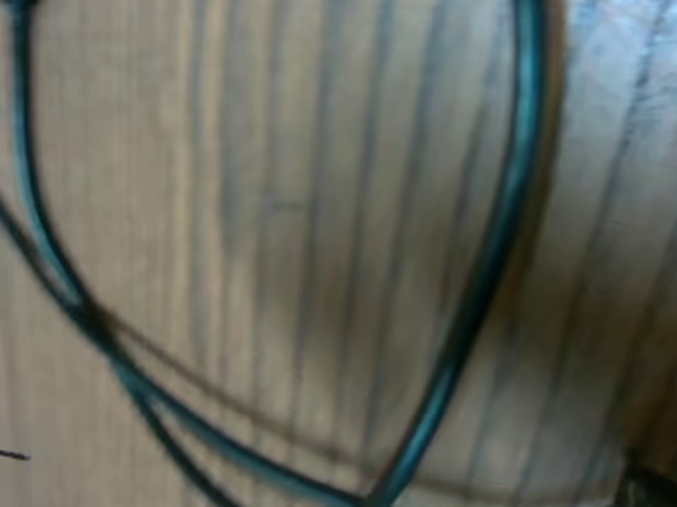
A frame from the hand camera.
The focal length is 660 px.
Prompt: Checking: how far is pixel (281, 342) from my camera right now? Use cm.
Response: around 15 centimetres

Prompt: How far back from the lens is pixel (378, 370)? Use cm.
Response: around 13 centimetres

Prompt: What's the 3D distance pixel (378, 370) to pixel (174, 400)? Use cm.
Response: around 7 centimetres

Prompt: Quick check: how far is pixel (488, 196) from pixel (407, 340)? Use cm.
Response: around 3 centimetres

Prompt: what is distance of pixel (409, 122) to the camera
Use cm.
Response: around 11 centimetres

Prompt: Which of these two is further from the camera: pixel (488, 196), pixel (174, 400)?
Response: pixel (174, 400)

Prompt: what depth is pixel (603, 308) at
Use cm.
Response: around 11 centimetres

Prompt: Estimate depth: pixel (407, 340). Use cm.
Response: around 13 centimetres

